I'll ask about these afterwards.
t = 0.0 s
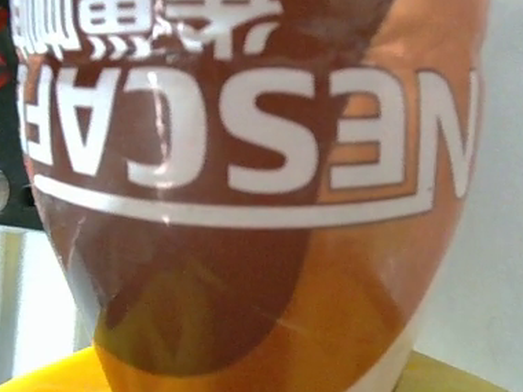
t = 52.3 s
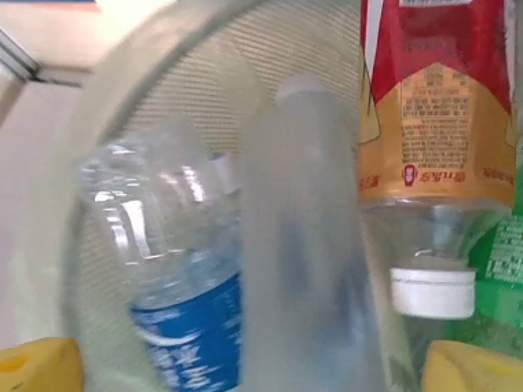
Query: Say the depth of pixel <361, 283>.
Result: Somewhere near 20.1 centimetres.
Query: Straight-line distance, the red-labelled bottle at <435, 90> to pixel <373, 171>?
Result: Approximately 3.8 centimetres.
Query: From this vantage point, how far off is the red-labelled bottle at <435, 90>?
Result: The depth is 19.0 centimetres.
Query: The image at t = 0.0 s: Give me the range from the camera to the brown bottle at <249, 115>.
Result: 5.1 centimetres.
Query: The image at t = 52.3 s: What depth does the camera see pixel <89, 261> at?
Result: Somewhere near 25.0 centimetres.
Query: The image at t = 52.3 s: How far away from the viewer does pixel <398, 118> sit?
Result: I'd estimate 19.7 centimetres.
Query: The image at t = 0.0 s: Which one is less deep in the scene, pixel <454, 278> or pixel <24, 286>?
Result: Should be pixel <454, 278>.
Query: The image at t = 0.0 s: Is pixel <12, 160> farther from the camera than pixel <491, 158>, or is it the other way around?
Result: It would be pixel <12, 160>.
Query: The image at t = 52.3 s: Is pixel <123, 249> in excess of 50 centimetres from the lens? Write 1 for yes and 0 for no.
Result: 0
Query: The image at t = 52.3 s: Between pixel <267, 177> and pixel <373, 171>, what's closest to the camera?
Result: Pixel <373, 171> is closest.
